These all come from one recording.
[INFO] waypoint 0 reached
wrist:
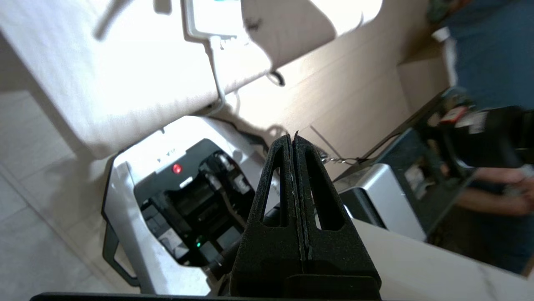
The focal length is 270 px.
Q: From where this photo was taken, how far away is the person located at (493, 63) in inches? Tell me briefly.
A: Somewhere near 37.2 inches.
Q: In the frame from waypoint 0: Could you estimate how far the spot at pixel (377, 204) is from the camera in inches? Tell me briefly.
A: Estimated at 14.1 inches.
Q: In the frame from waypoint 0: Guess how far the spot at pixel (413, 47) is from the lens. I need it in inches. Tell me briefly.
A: About 55.0 inches from the camera.
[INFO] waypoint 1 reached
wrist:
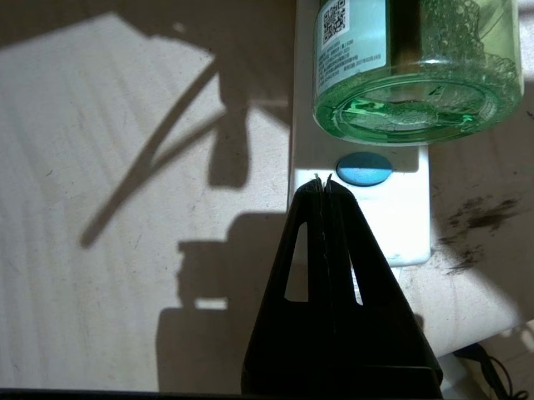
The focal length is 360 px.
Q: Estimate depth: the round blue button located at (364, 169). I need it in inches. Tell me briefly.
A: Its depth is about 5.6 inches.
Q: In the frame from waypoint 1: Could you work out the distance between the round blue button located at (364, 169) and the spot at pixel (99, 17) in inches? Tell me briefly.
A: Somewhere around 6.0 inches.
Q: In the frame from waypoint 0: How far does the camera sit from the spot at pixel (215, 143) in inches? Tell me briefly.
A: I'd say 29.1 inches.
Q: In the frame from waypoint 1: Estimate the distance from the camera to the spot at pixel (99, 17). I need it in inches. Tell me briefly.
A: Depth: 7.4 inches.
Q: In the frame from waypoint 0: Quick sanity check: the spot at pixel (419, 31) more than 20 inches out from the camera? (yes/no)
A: Yes.
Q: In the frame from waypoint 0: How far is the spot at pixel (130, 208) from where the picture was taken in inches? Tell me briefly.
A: That's 25.5 inches.
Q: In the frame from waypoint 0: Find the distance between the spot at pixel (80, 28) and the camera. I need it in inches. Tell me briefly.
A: That's 10.2 inches.
